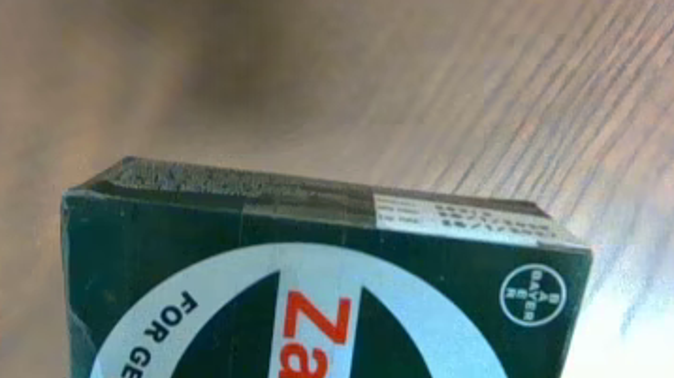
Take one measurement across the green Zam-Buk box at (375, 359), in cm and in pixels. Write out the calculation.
True size ≈ 5.9 cm
Opposite edges: (72, 359), (563, 359)
Size in the image = 563 - 72 = 491 px
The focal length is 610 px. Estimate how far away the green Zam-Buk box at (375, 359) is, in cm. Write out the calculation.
Depth = focal length * true size / size in the image = 610 * 5.9 / 491 = 7.3 cm
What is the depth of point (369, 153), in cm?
18.6
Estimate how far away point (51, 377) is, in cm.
21.7
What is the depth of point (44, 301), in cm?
21.1
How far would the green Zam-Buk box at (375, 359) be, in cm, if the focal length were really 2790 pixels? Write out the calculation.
Depth = focal length * true size / size in the image = 2790 * 5.9 / 491 = 33.5 cm
